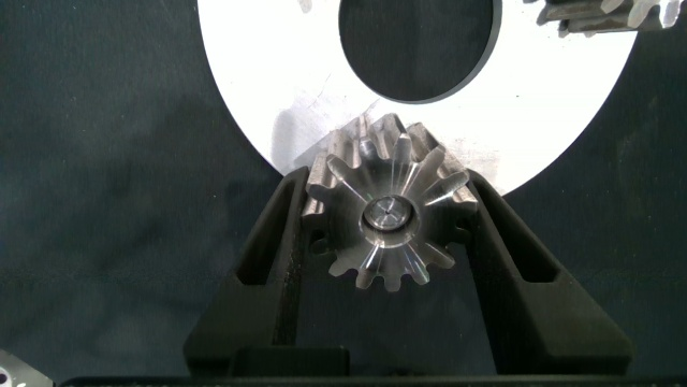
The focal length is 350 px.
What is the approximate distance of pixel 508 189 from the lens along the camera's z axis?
0.431 feet

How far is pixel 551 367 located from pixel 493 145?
0.261ft

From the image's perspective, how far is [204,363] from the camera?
0.064 meters

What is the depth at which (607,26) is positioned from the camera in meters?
0.091

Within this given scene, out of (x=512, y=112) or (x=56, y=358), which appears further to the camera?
(x=56, y=358)

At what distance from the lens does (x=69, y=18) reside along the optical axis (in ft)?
0.382

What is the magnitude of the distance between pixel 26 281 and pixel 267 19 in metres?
0.161

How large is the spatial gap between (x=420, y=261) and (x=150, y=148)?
0.108 meters

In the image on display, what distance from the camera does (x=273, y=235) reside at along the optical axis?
93 mm

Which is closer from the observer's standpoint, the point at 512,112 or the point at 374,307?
the point at 512,112

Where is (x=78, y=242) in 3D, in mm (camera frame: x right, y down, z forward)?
(-117, 21, 150)

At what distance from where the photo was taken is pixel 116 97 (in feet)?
0.412

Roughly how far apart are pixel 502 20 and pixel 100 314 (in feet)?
0.683

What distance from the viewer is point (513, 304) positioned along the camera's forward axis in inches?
2.98

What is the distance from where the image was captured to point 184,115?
0.127 meters

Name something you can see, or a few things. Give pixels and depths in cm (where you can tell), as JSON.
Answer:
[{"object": "larger gear", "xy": [388, 218], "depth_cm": 10.3}, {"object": "white ring-shaped base plate", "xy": [268, 87]}]

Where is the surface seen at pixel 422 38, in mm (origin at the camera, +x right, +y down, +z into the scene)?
(25, -52, 115)

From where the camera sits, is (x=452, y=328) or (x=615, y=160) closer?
(x=615, y=160)
